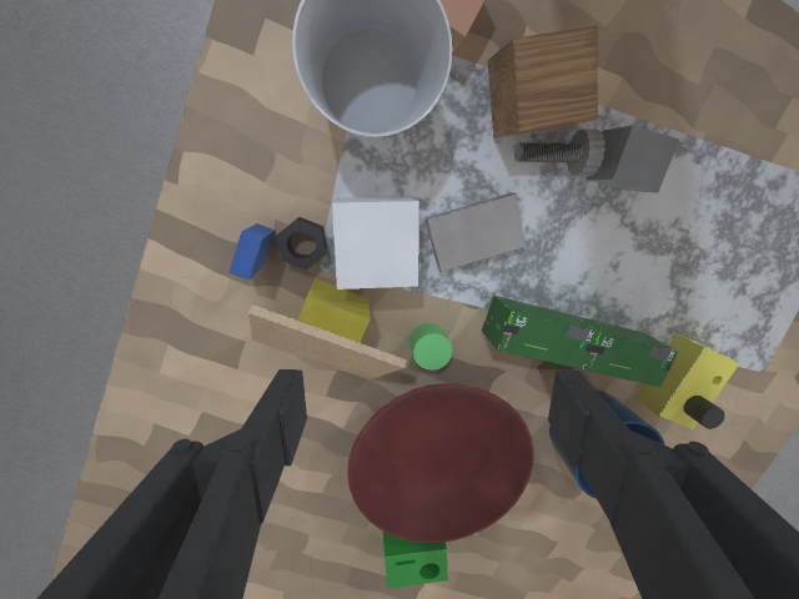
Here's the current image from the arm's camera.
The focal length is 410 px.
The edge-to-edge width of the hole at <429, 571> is 2.3 centimetres.
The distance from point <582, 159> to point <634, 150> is 3.9 centimetres.
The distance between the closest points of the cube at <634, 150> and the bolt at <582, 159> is 0.8 centimetres.
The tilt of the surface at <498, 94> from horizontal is 90°.
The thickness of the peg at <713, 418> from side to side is 2.4 centimetres.
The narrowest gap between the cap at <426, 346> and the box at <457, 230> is 5.4 centimetres.
